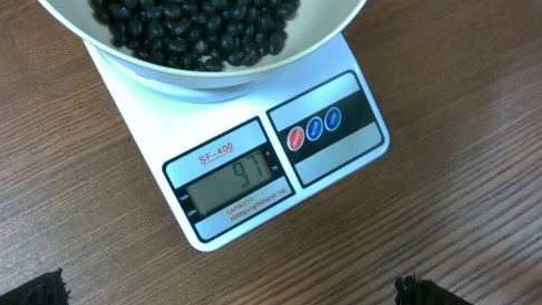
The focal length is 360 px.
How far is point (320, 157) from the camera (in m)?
0.235
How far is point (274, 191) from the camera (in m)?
0.229
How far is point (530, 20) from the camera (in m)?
0.291
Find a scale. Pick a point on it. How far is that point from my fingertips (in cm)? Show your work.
Where the fingertips would meet: pixel (238, 294), depth ≈ 9.5 cm
Scale: pixel (245, 154), depth ≈ 22.5 cm
Ahead = object depth − fingertip depth = 22.5 − 9.5 = 13.0 cm
Right of the fingertips ≈ 0.3 cm
Down from the fingertips ≈ -4.2 cm
Distance = √(ahead² + right² + down²) = √(13.0² + 0.3² + (-4.2)²) = 13.7 cm
